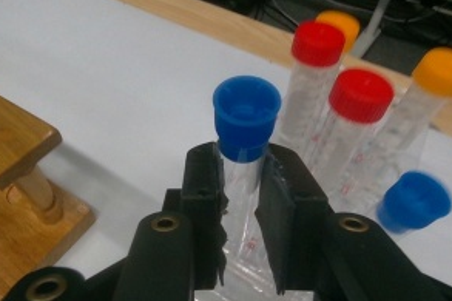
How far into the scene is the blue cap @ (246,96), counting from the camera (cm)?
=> 7.1
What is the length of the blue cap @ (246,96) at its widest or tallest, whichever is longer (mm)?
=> 20
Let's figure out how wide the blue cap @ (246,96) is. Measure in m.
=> 0.012
